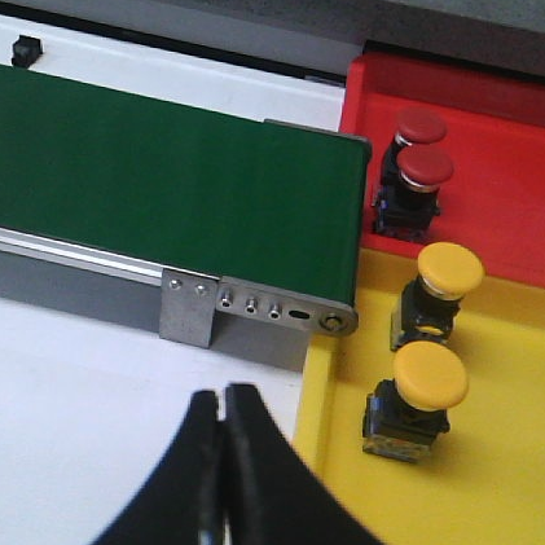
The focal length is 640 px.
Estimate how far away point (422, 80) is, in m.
0.592
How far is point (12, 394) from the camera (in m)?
0.376
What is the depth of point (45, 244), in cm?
36.9
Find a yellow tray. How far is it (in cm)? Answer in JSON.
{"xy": [521, 499], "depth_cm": 35.9}
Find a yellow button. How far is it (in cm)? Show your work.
Location: (431, 376)
Edges: (424, 341), (436, 410)
Size in pixels = √((436 - 424)² + (410 - 341)²) = 70 px
Real size ≈ 3.6 cm
Distance from the camera = focal length · real size / size in pixels = 640 · 3.6 / 70 = 32.9 cm
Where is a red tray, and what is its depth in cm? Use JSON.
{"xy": [540, 194], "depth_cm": 53.4}
